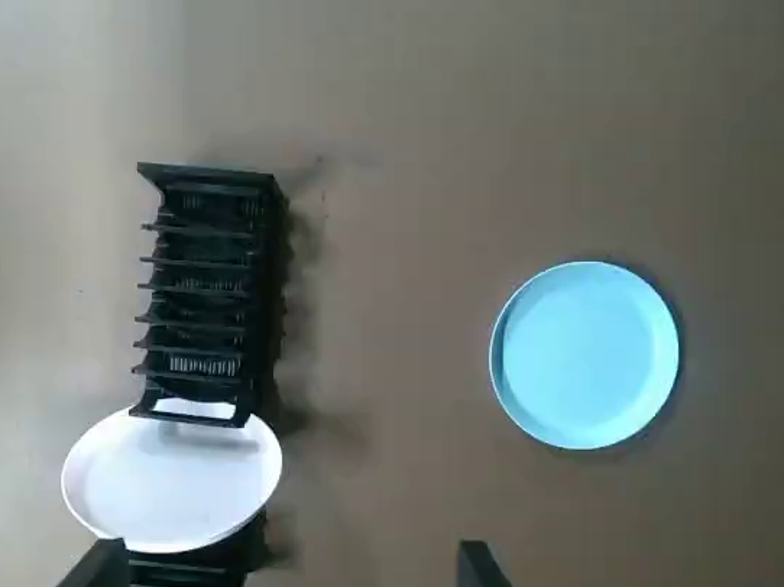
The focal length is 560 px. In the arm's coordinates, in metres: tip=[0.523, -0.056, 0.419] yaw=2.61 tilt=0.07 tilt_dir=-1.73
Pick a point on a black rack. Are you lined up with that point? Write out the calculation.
Black rack: pixel (209, 276)
Spot straight below the gripper: (331, 382)
Offset right in the image ≈ -0.114 m
Offset up in the image ≈ 0.105 m
Image right, in the arm's axes = (cos(yaw), sin(yaw)) = (cos(2.61), sin(2.61)) = (-0.862, 0.507)
Image up, in the arm's axes = (-sin(yaw), cos(yaw)) = (-0.507, -0.862)
Move = offset right × image right + offset up × image up = -0.114 × (-0.862, 0.507) + 0.105 × (-0.507, -0.862) = (0.045, -0.148) m
Target = tip + move = (0.523, -0.056) + (0.045, -0.148) = (0.568, -0.204) m
Length of the move = √(0.045² + (-0.148)²) = 0.155 m
Lined up (within 0.02 m)? 0.155 ≥ 0.02, so no
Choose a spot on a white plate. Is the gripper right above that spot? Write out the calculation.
White plate: pixel (172, 480)
Spot straight below the gripper: (331, 382)
Offset right in the image ≈ -0.139 m
Offset up in the image ≈ -0.079 m
Image right, in the arm's axes = (cos(yaw), sin(yaw)) = (cos(2.61), sin(2.61)) = (-0.862, 0.507)
Image up, in the arm's axes = (-sin(yaw), cos(yaw)) = (-0.507, -0.862)
Move = offset right × image right + offset up × image up = -0.139 × (-0.862, 0.507) + (-0.079) × (-0.507, -0.862) = (0.160, -0.002) m
Target = tip + move = (0.523, -0.056) + (0.160, -0.002) = (0.683, -0.058) m
Length of the move = √(0.160² + (-0.002)²) = 0.160 m
Lined up (within 0.02 m)? 0.160 ≥ 0.02, so no
